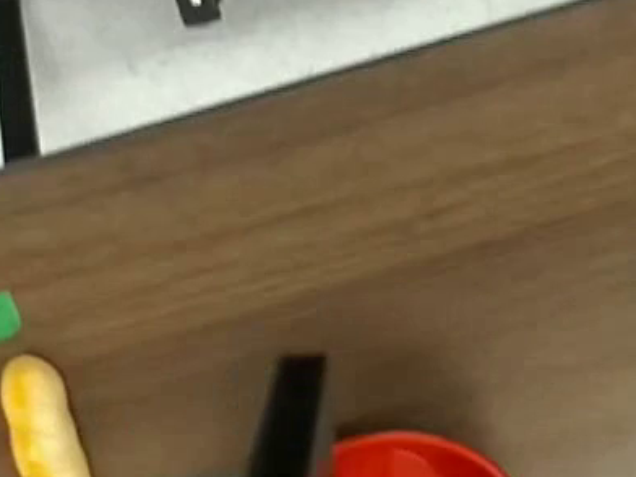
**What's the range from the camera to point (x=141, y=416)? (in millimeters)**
631 mm from the camera.

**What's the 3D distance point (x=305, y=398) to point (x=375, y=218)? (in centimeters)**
Straight line: 47 cm.

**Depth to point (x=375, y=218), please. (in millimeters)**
The camera is 614 mm from point (x=375, y=218).

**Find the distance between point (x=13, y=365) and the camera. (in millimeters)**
Its depth is about 610 mm.

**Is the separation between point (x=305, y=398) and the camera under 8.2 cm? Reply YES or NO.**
NO

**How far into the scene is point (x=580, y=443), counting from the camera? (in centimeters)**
It's 66 cm away.

